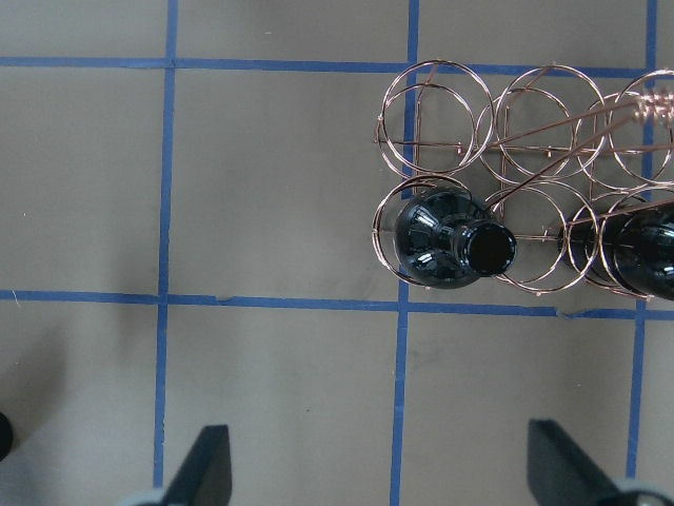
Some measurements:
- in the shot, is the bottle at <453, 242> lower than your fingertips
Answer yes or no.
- no
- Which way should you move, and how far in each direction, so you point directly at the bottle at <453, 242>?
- 4.8 centimetres right / 5.5 centimetres up
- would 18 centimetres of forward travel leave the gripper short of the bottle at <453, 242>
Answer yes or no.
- no
